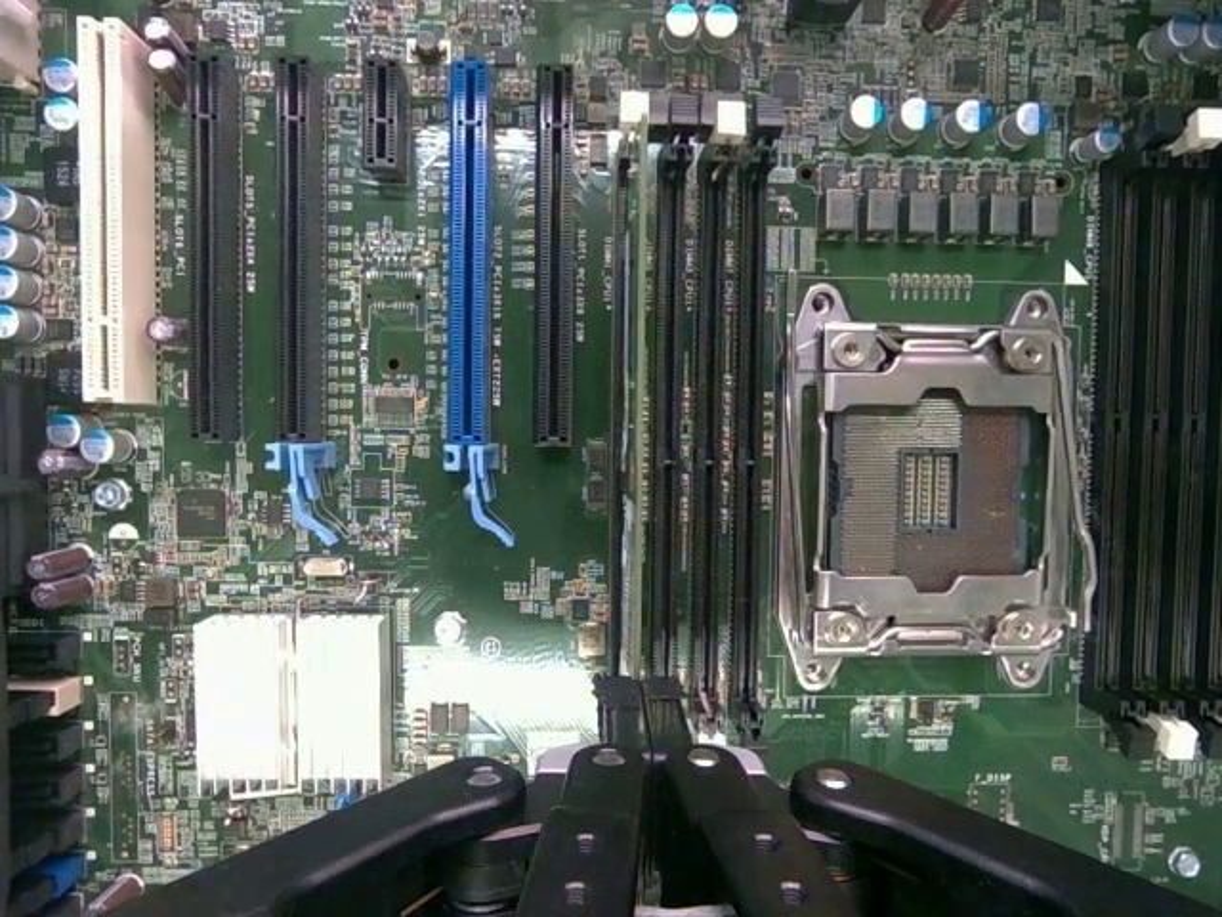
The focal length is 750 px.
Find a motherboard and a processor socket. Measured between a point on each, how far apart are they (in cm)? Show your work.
Motherboard: pixel (478, 358), depth: about 18.3 cm
Processor socket: pixel (930, 495), depth: about 19.1 cm
Gap across the image: about 11.9 cm
Depth gap = 19.1 - 18.3 = 0.8 cm
Total distance = sqrt(gap across the image^2 + depth gap^2) = sqrt(11.9^2 + 0.8^2) = 11.9 cm
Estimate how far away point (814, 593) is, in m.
0.190
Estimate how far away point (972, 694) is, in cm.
19.6
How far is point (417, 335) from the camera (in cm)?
18.7
